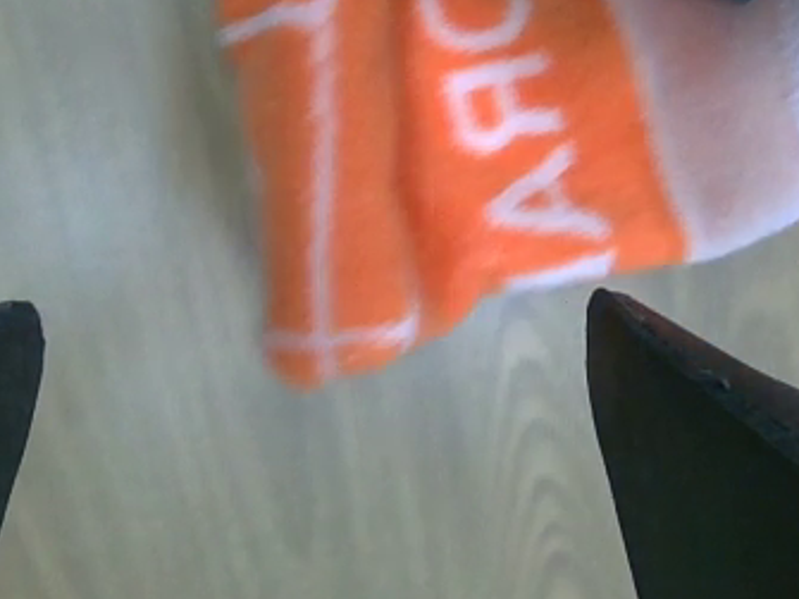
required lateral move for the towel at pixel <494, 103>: right
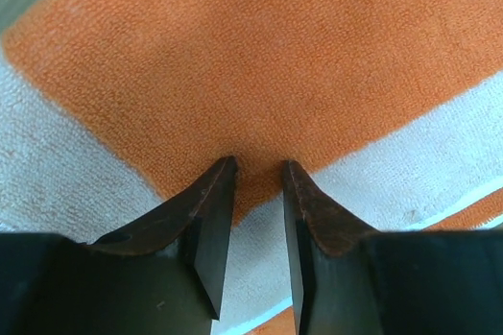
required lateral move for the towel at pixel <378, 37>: right
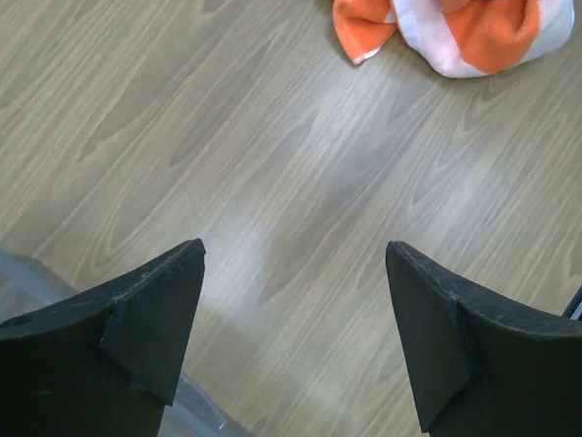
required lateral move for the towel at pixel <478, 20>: right
